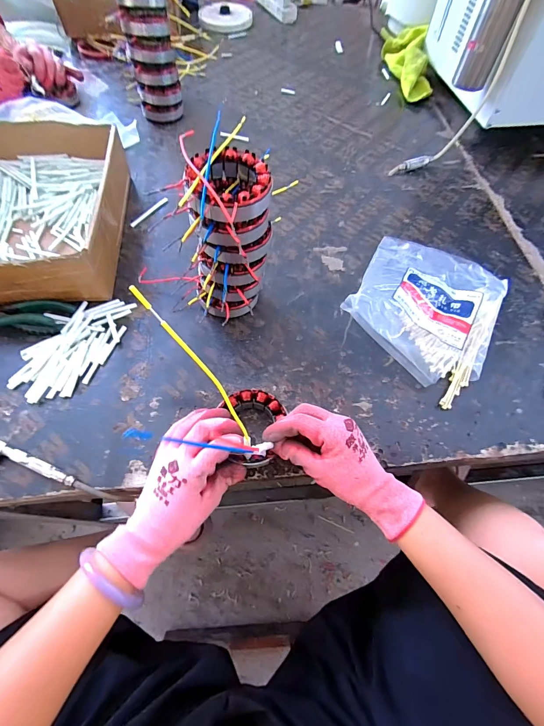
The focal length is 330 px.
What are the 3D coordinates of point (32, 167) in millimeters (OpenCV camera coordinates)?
(-410, -335, 564)

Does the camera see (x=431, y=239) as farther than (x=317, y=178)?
No

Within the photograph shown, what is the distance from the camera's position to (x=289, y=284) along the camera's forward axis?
511 millimetres

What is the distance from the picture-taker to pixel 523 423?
16.27 inches

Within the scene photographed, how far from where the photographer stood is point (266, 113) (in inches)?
29.78

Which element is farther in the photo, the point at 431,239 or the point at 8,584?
the point at 431,239

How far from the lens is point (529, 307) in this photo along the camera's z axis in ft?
1.654

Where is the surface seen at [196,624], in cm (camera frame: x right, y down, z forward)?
(-17.3, 60.2, 75.8)

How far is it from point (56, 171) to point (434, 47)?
902 millimetres

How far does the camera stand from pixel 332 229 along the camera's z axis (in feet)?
1.908

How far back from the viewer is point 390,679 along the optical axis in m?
0.336

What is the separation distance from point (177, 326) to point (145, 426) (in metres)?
0.149

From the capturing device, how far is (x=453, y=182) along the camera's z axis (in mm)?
655

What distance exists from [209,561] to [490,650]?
2.276ft

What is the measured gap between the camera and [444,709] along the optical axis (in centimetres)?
29.7

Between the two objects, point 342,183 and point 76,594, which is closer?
point 76,594

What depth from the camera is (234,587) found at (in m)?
0.785

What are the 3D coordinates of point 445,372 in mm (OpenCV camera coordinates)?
(232, 13, 440)

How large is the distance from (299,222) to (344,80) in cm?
56.0

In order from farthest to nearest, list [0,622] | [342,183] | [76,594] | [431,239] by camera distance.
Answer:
[342,183] → [431,239] → [0,622] → [76,594]

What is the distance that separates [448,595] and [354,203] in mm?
600

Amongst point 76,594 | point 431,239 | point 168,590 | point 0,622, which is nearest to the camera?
point 76,594

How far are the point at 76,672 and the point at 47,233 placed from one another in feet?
1.830
